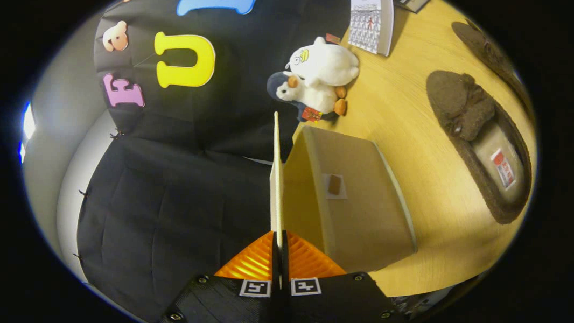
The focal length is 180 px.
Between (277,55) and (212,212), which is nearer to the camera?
(277,55)

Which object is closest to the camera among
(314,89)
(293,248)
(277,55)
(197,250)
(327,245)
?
(293,248)

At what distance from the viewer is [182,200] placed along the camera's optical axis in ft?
2.440

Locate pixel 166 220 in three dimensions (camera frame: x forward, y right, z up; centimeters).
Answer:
(64.2, -56.0, -32.0)

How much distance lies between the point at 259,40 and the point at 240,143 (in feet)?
2.114

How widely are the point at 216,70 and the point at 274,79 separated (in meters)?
0.337

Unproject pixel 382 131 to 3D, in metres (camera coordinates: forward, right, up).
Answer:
(0.331, 0.202, 0.074)

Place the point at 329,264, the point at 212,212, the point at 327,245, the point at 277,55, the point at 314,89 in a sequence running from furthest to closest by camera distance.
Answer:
the point at 212,212 > the point at 277,55 > the point at 314,89 > the point at 327,245 > the point at 329,264

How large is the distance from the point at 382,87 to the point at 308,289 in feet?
1.374

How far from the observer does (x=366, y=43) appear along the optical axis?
0.989 feet

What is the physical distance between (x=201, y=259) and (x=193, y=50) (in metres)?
1.007

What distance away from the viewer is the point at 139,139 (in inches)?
31.82

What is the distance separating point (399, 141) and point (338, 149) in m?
0.132

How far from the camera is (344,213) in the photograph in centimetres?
20.6

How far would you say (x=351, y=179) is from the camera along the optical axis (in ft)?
0.810

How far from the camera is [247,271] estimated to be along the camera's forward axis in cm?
8.1

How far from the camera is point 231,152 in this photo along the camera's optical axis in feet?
3.396

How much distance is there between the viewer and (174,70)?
0.542 m

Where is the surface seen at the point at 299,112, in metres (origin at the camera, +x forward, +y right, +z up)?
(0.476, 0.036, 0.156)

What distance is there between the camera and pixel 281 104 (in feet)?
2.491

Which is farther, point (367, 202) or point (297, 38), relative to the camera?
point (297, 38)

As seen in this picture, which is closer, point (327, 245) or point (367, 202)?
point (327, 245)

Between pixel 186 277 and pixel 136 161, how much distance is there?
0.751m
